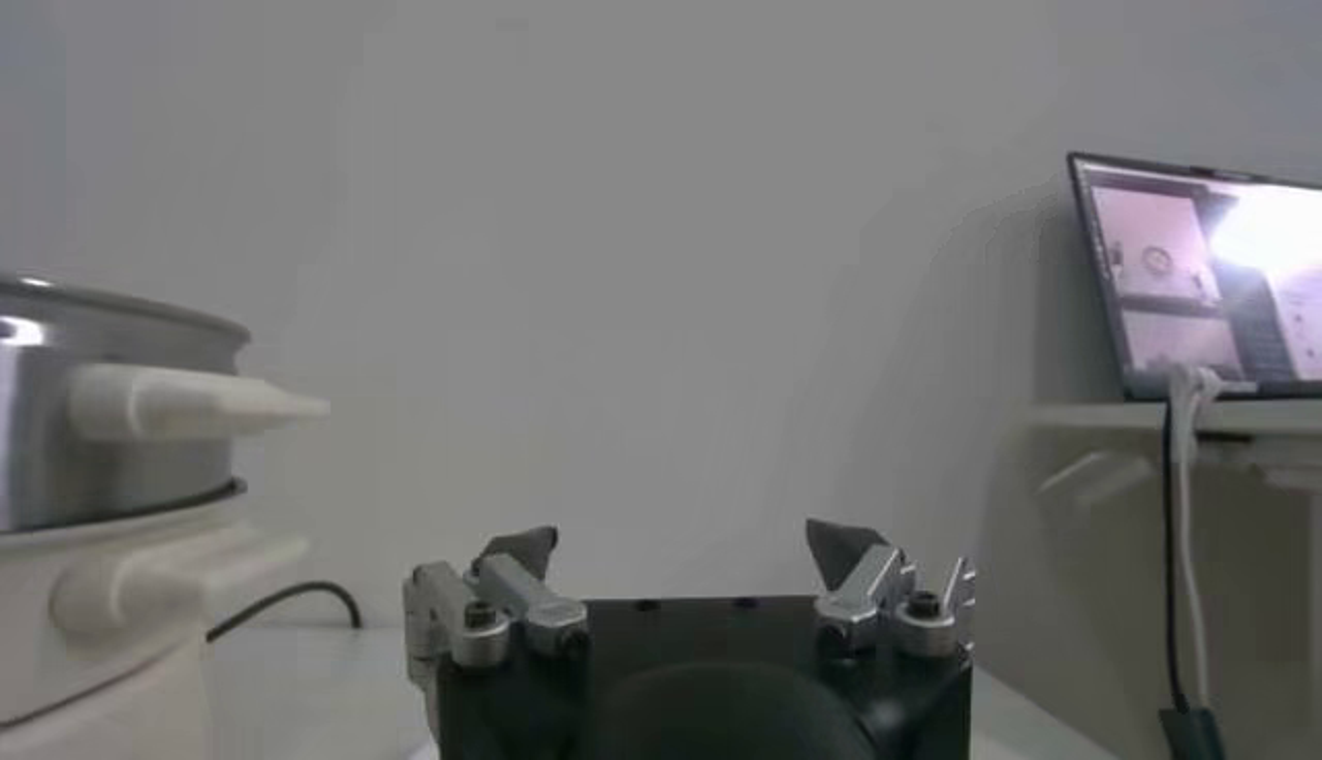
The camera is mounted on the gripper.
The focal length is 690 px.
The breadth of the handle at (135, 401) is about 24 mm.
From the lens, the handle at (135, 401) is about 225 mm away.
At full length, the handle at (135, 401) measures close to 91 mm.
